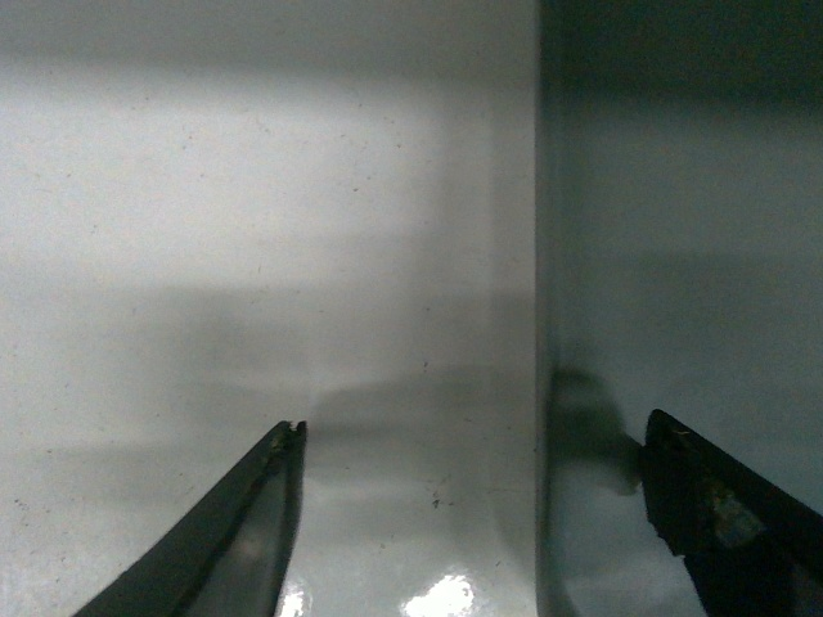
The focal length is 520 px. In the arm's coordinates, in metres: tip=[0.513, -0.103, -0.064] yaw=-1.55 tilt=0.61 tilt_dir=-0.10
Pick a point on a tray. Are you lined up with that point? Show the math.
Tray: at (680, 257)
Going straight down, the gripper lands at: (468, 433)
Error right in the image ≈ 0.048 m
Error up in the image ≈ 0.035 m
Image right, in the arm's axes = (cos(yaw), sin(yaw)) = (cos(-1.55), sin(-1.55)) = (0.021, -1.000)
Image up, in the arm's axes = (-sin(yaw), cos(yaw)) = (1.000, 0.021)
Move = error right * image right + error up * image up = 0.048 * (0.021, -1.000) + 0.035 * (1.000, 0.021) = (0.036, -0.047) m
New position = tip + move = (0.513, -0.103) + (0.036, -0.047) = (0.549, -0.150) m
Length of the move = sqrt(0.036^2 + (-0.047)^2) = 0.059 m
Lined up (within 0.02 m)? 0.059 >= 0.02, so no
